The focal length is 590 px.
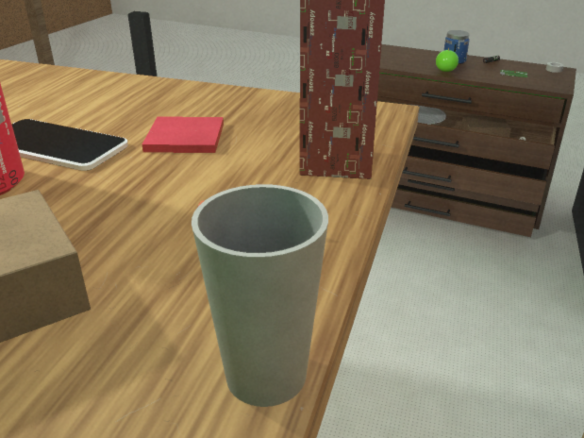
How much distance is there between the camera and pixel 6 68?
87.5 cm

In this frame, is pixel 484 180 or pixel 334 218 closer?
pixel 334 218

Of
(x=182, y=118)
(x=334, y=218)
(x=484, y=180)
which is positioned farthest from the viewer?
(x=484, y=180)

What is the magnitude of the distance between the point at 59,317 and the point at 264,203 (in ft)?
0.579

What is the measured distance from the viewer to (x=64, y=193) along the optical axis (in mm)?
560

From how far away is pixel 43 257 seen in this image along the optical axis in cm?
38.8

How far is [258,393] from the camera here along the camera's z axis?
0.338 m

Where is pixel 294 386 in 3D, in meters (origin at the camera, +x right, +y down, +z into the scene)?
(0.002, 0.098, 0.346)

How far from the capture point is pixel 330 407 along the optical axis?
136.6 cm

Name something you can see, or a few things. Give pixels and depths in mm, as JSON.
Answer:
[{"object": "tile", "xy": [184, 135], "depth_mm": 650}, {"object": "cup", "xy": [262, 285], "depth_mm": 287}, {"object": "phone", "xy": [65, 144], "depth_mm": 632}]

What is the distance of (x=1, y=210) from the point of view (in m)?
0.437

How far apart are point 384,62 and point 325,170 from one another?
152.9 cm

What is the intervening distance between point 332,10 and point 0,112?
306 mm

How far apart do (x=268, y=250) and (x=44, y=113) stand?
1.625 ft

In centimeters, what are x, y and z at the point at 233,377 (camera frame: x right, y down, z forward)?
(-3.3, 9.0, 34.0)

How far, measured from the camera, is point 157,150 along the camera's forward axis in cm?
63.4

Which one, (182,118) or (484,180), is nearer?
(182,118)

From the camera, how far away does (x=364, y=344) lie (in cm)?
154.0
